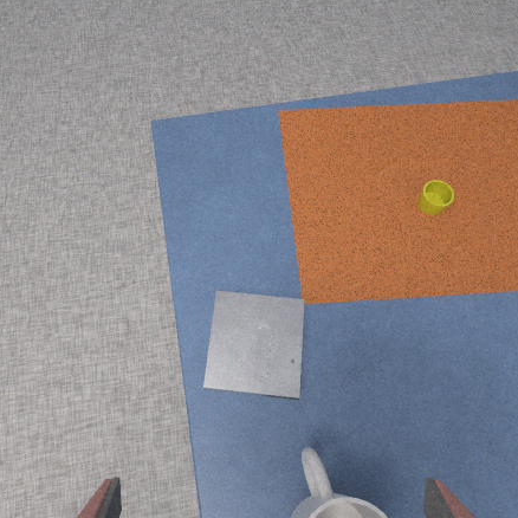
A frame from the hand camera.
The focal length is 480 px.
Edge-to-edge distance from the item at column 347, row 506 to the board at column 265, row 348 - 51 mm
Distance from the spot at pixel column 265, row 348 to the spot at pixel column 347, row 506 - 150 mm
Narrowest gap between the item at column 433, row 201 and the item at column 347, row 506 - 287 mm
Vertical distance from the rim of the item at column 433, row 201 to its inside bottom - 21 mm
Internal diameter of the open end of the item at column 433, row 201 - 29 mm
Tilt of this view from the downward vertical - 24°
